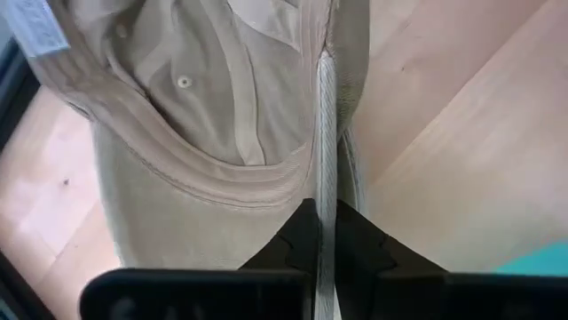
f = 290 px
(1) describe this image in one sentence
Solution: A wrist-view shot of a black gripper at a beige cap, seen from its inside, over a light wooden surface with a bit of teal at the right edge.
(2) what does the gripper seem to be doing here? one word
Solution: Grasping
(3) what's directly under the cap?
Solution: The cap is above a light wood surface.
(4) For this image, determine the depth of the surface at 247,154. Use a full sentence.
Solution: The distance from the camera to the surface at 247,154 is 17.4 centimetres.
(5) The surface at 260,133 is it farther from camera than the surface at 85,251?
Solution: No
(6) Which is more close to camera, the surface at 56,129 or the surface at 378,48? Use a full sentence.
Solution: Comparing the surface at 56,129 with the surface at 378,48, the nearer to the camera is the surface at 378,48.
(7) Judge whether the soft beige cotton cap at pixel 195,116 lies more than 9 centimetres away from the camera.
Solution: Yes
